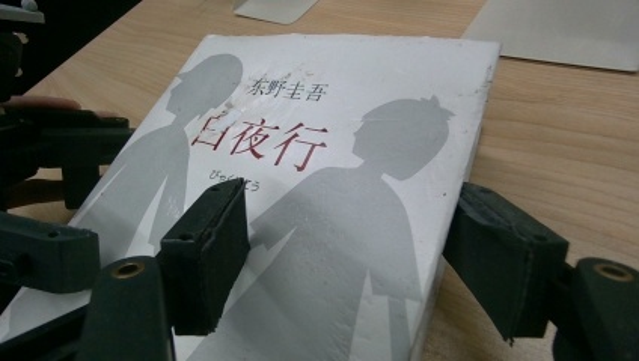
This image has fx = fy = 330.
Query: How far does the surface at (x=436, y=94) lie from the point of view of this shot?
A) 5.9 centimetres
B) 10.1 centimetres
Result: B)
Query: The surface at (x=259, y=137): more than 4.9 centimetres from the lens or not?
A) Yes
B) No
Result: A)
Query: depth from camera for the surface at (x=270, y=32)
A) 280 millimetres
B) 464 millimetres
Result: A)
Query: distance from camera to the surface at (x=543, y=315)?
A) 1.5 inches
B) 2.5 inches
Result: B)
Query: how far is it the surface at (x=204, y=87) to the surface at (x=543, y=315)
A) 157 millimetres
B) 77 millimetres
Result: A)
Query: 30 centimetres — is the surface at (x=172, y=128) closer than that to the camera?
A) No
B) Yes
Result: B)
